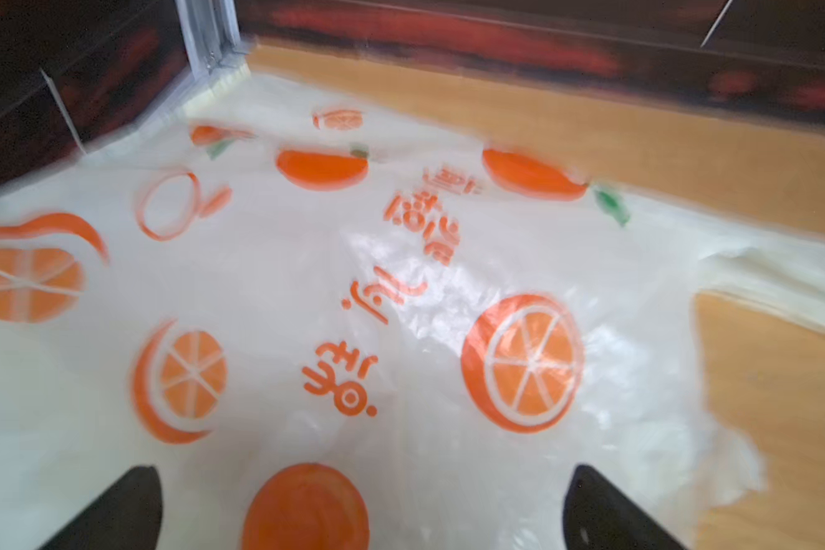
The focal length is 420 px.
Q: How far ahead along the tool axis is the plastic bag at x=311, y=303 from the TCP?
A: The axial distance from the jaws to the plastic bag at x=311, y=303 is 0.094 m.
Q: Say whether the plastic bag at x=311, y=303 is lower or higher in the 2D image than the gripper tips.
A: In the 2D image, the plastic bag at x=311, y=303 appears higher than the gripper tips.
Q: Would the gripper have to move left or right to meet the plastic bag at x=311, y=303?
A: The side of the gripper that the plastic bag at x=311, y=303 is on is the left.
